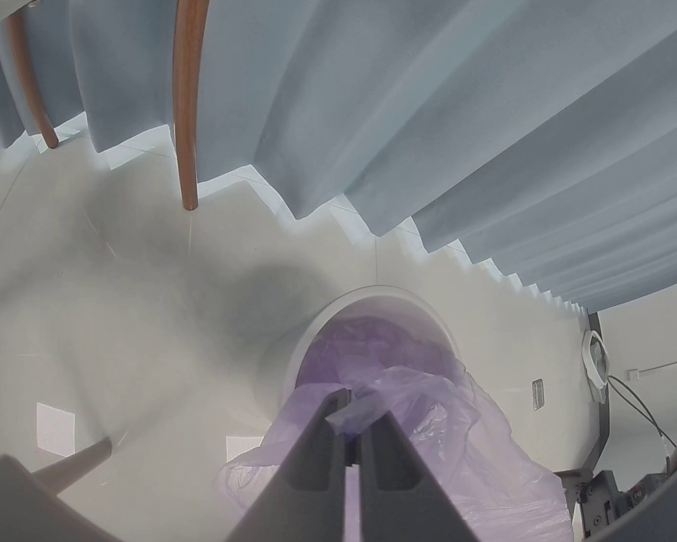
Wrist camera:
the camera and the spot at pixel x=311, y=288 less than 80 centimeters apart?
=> Yes.
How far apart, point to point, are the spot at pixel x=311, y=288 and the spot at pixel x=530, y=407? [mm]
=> 915 millimeters.
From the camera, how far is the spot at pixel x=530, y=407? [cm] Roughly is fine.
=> 71 centimeters.
